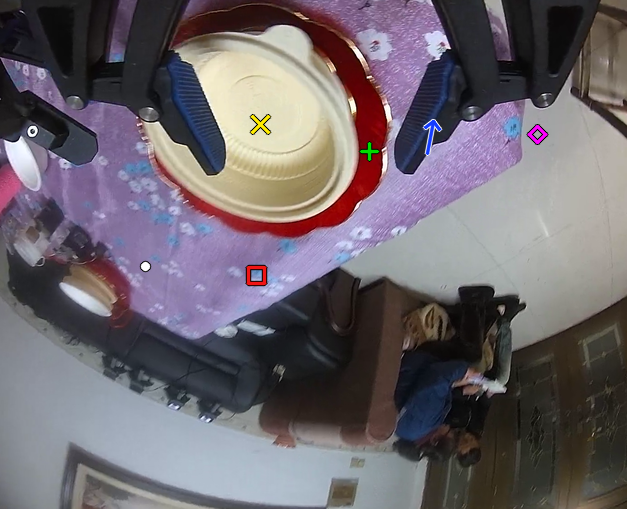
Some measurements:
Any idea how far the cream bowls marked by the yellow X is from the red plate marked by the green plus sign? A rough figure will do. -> Around 0.08 metres
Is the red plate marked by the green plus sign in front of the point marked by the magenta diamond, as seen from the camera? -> Yes
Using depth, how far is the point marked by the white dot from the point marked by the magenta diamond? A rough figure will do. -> Around 1.33 metres
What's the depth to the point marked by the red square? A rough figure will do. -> Around 0.40 metres
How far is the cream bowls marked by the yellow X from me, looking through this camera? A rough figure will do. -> Around 0.19 metres
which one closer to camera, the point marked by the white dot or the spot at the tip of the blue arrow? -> The spot at the tip of the blue arrow
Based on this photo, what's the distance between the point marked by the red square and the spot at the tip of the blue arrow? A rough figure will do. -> Around 0.35 metres
